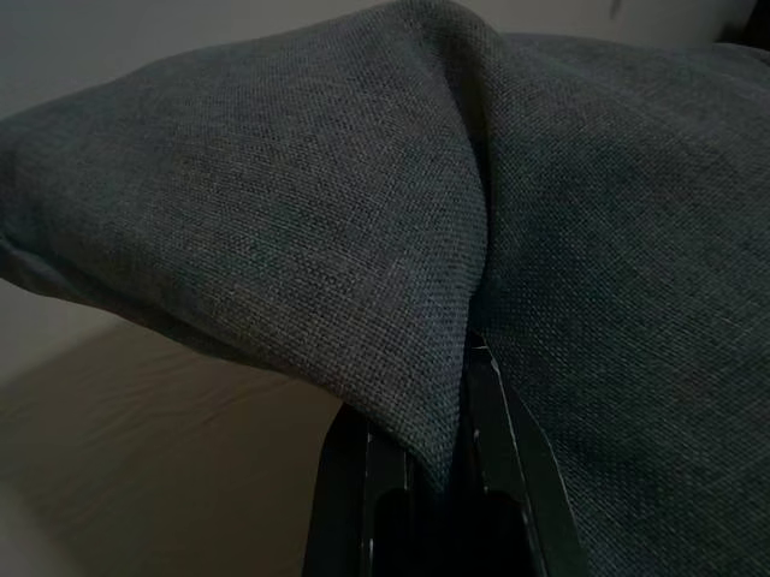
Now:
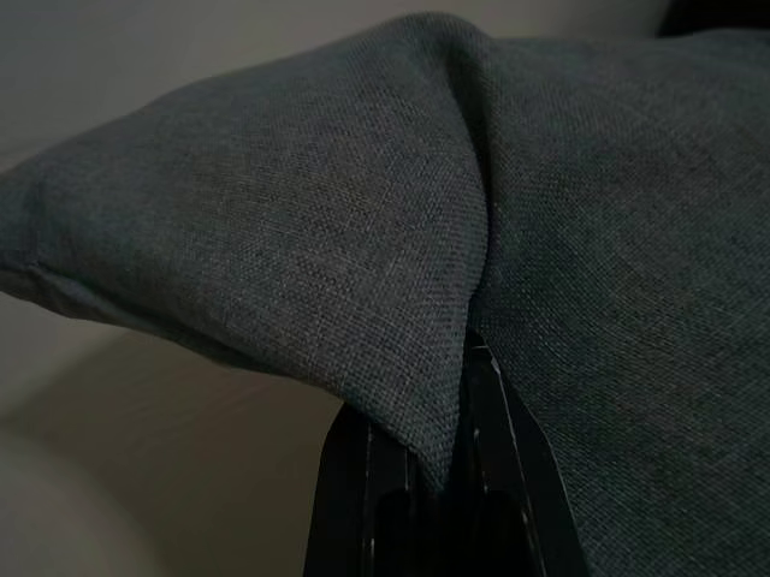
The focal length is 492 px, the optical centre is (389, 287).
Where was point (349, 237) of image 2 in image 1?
moved
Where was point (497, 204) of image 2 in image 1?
moved
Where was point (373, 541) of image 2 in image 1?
on the gripper
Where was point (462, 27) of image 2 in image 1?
moved
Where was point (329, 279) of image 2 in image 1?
moved
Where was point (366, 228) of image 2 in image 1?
moved
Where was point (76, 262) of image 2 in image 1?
moved
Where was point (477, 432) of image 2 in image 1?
on the gripper
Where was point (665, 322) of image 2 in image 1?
moved
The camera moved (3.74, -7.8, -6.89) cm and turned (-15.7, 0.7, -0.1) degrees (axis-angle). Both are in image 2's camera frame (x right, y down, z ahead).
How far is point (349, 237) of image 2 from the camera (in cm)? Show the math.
In image 1: it moved, so can't triangulate
Depth ≈ 8.4 cm
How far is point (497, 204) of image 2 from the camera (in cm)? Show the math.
In image 1: it moved, so can't triangulate
Depth ≈ 10.3 cm
